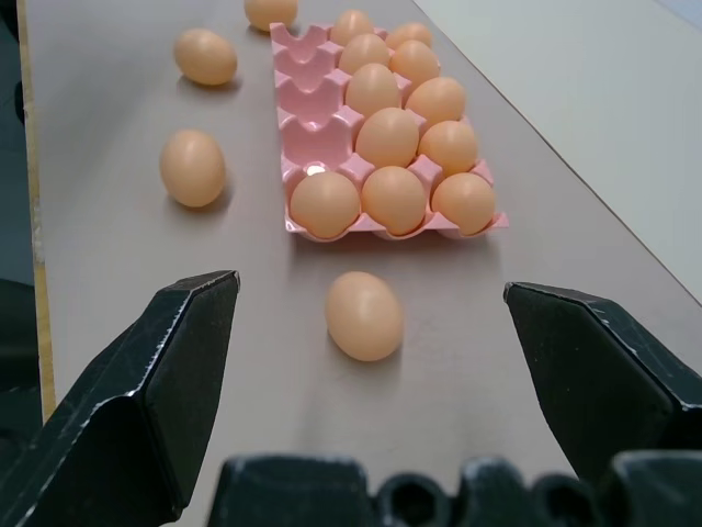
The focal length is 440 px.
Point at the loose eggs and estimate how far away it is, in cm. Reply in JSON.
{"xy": [364, 316], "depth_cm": 20.9}
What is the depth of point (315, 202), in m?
0.24
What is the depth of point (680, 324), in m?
0.27
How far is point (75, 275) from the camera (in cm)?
23.5
